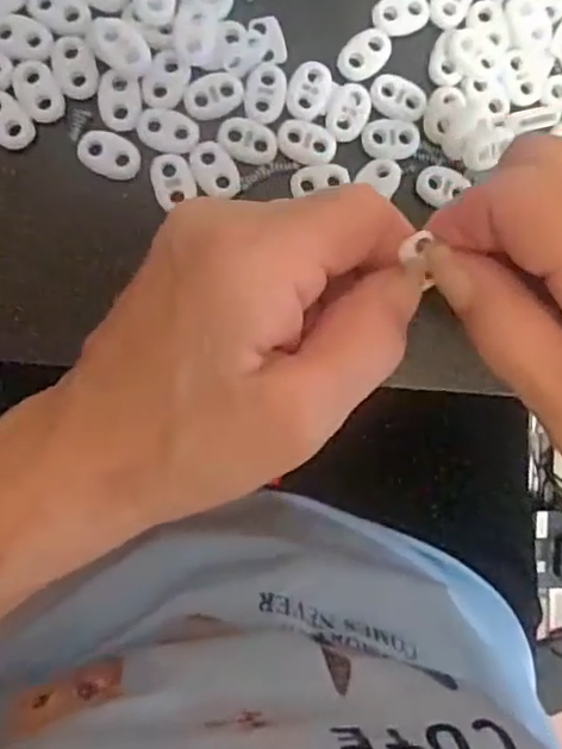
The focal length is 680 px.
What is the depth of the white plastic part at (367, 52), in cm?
26.1
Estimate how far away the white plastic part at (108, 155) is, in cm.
24.5
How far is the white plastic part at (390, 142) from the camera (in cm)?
26.0
